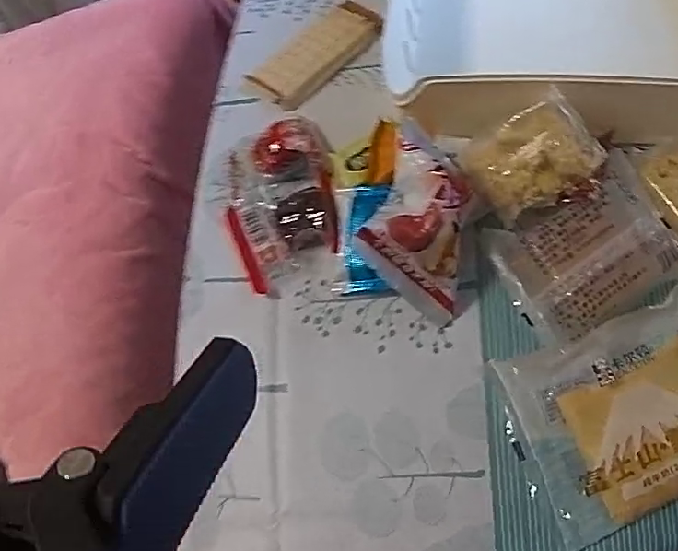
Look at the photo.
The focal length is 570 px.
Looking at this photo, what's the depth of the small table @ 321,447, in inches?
about 14 in
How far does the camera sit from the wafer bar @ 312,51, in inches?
about 19 in
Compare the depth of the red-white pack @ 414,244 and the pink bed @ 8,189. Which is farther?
the pink bed
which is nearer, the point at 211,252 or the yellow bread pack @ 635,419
the yellow bread pack @ 635,419
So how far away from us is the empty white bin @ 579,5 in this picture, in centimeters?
about 46 cm
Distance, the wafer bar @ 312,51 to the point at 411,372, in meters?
about 0.29 m
